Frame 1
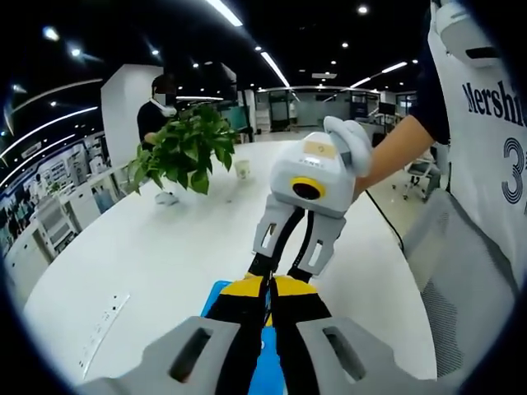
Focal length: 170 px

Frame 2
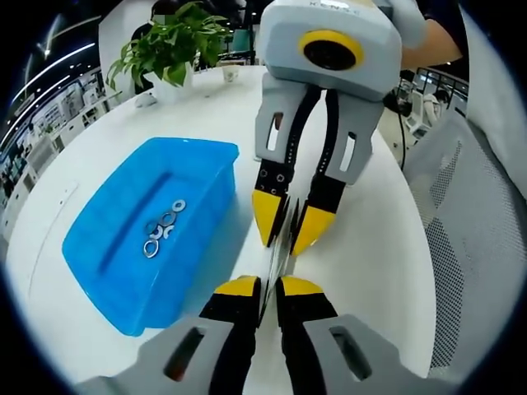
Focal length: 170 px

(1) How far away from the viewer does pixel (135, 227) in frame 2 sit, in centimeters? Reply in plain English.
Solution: By my estimate, pixel (135, 227) in frame 2 is 14cm from the camera.
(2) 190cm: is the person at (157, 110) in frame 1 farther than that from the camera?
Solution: no
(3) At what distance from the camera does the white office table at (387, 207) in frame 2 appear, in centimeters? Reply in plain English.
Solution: In camera coordinates, the white office table at (387, 207) in frame 2 has a depth of 18cm.
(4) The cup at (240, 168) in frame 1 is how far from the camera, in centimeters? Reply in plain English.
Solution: The z-distance from the camera to the cup at (240, 168) in frame 1 is 72cm.
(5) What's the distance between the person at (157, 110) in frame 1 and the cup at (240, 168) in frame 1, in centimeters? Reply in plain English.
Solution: From the person at (157, 110) in frame 1 to the cup at (240, 168) in frame 1 it is 99cm.
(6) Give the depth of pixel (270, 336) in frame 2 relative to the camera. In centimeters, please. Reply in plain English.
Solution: The camera is separated from pixel (270, 336) in frame 2 by 9cm.
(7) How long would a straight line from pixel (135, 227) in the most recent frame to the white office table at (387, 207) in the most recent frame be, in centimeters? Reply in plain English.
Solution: The real-world distance between pixel (135, 227) in the most recent frame and the white office table at (387, 207) in the most recent frame is approximately 29cm.
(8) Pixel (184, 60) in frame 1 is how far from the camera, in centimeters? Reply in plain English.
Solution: The z-distance from the camera to pixel (184, 60) in frame 1 is 249cm.
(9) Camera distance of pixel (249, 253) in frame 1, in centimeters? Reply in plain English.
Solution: The camera is separated from pixel (249, 253) in frame 1 by 36cm.
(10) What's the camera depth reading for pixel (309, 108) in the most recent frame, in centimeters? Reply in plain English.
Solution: Pixel (309, 108) in the most recent frame appears at a camera distance of 11cm.
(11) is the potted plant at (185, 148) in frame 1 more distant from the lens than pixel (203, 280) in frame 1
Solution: yes
